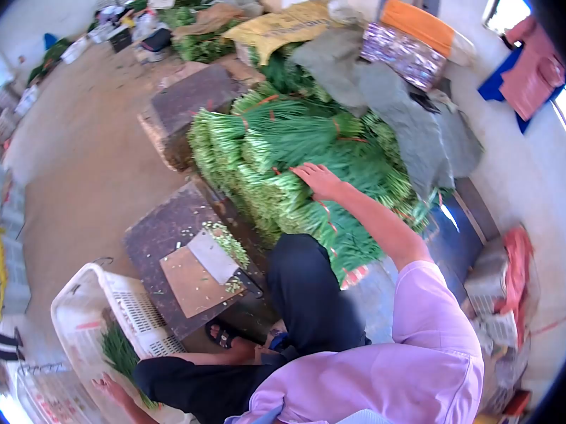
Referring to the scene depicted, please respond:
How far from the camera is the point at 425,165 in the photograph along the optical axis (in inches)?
25.46

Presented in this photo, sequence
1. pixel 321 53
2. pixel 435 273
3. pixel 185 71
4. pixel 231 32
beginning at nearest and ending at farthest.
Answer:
pixel 435 273
pixel 321 53
pixel 231 32
pixel 185 71

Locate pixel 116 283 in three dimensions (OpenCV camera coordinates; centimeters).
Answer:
(-62.7, 27.3, 61.2)

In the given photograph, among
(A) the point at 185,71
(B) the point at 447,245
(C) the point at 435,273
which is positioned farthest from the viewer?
(A) the point at 185,71

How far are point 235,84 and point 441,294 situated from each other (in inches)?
42.70

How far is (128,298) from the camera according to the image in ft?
2.057

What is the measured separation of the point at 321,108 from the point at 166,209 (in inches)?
30.48

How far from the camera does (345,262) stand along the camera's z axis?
84.7 centimetres

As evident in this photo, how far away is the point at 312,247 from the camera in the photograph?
0.478m

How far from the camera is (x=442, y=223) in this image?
3.311 feet

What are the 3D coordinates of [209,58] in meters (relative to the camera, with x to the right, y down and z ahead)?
(-0.566, -1.239, 1.349)

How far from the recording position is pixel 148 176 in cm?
107.1

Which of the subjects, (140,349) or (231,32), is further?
(231,32)

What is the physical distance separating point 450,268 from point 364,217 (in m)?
0.916

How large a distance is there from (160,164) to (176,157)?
17.6cm

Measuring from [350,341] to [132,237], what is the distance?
0.794 meters

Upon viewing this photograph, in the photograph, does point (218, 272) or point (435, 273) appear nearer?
point (435, 273)

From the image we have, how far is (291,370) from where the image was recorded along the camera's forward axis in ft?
1.218

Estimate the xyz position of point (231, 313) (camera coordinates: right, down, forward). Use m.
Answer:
(-0.216, 0.433, 0.837)

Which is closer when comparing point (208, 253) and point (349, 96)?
point (208, 253)

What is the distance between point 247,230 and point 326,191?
490 mm

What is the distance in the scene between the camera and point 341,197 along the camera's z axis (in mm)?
538

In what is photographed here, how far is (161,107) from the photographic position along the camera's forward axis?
2.822ft
